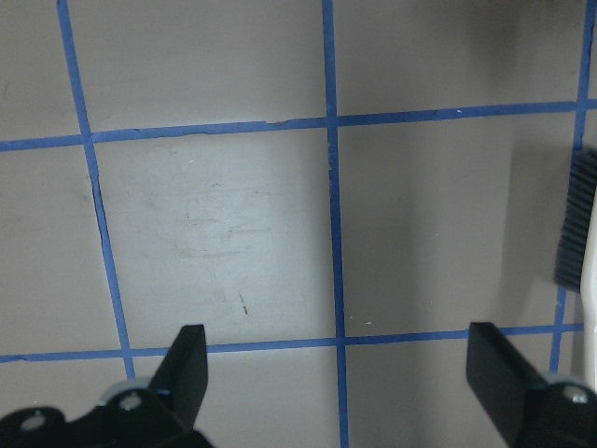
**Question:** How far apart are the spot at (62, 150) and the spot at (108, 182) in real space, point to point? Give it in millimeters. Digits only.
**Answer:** 52

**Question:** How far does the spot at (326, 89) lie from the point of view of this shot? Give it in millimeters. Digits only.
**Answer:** 414

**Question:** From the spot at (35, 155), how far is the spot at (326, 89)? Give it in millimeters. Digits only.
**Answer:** 292

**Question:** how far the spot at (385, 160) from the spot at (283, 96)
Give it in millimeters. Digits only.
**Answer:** 117

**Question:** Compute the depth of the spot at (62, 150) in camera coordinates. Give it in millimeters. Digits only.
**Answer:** 428

